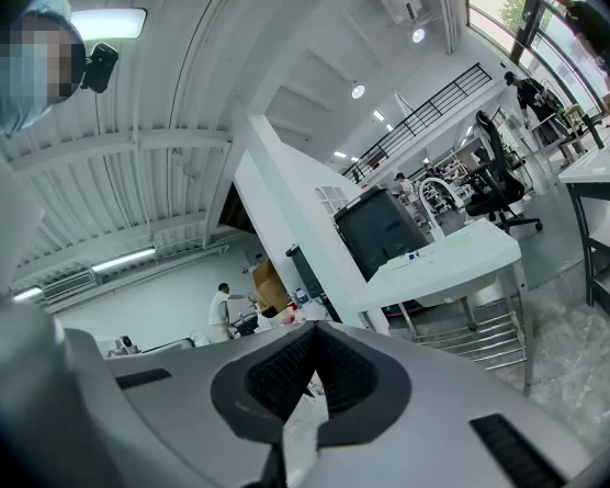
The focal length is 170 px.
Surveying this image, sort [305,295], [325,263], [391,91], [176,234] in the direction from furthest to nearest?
[391,91]
[176,234]
[305,295]
[325,263]

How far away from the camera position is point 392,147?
490.8 centimetres

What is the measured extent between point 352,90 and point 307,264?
6073 millimetres

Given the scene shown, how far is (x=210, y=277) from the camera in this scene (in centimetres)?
384.0

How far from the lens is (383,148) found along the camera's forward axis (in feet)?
17.02

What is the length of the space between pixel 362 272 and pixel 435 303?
80.5cm

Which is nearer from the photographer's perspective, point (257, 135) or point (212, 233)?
point (257, 135)

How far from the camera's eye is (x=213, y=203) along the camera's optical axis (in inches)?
97.51

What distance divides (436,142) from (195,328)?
8.63 m

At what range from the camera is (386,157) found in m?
5.08

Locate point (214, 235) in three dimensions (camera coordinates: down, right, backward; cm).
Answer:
(-19.5, -210.2, -360.8)

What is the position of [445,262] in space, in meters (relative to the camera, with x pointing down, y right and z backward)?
(0.081, 0.577, -0.549)

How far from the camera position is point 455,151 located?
3.66m

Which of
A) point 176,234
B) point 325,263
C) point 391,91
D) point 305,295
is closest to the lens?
point 325,263

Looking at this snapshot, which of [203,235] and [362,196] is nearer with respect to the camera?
[362,196]

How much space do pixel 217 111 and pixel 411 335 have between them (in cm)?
273.1

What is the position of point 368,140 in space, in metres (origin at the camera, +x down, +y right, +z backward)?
(-3.963, 2.383, -5.444)

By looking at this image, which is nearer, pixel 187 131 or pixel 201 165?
pixel 187 131

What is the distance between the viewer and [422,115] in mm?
3880

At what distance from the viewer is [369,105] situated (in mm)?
4458

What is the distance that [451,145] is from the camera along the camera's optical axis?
3733 millimetres

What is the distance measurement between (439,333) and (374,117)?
686.7cm

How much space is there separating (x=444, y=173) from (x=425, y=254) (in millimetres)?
5066
